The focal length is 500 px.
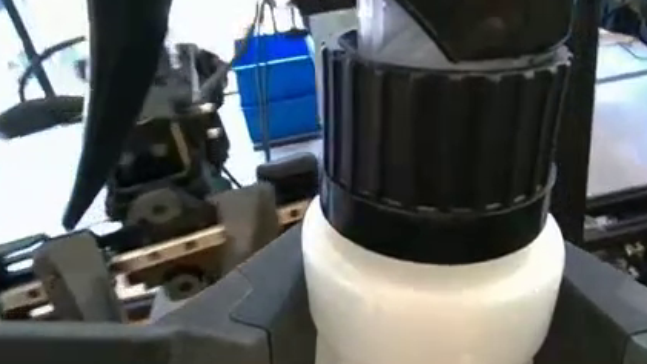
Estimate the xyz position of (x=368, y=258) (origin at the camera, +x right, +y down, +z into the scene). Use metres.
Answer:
(0.007, 0.011, 0.074)

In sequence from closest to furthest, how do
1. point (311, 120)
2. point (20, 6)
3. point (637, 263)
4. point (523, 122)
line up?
point (523, 122) < point (637, 263) < point (311, 120) < point (20, 6)

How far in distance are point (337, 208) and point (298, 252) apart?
0.44 inches

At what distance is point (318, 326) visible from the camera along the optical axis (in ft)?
0.265

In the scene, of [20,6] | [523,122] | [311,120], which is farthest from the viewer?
[20,6]

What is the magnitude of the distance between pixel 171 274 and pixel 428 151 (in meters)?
0.245

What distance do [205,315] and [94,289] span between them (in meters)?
0.217

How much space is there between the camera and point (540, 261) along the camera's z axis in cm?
7.1

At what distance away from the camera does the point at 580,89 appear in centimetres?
43.6

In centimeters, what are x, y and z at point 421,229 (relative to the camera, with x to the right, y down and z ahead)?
(1.4, 0.7, 6.9)

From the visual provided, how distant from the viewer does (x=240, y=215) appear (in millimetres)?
283

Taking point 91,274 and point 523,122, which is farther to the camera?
point 91,274

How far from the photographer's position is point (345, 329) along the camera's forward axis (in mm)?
75

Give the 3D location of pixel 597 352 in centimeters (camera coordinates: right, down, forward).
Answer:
(3.7, 2.3, 6.5)

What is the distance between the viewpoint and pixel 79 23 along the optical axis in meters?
2.809

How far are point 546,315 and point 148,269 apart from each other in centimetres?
24.5

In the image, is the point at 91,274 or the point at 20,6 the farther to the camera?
the point at 20,6

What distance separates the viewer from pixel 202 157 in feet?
0.976

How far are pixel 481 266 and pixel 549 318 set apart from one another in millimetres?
16

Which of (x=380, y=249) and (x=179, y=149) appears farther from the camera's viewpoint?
(x=179, y=149)

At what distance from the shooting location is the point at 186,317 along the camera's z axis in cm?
6.4

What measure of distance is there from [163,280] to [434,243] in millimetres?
240

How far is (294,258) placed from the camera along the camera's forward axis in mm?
81
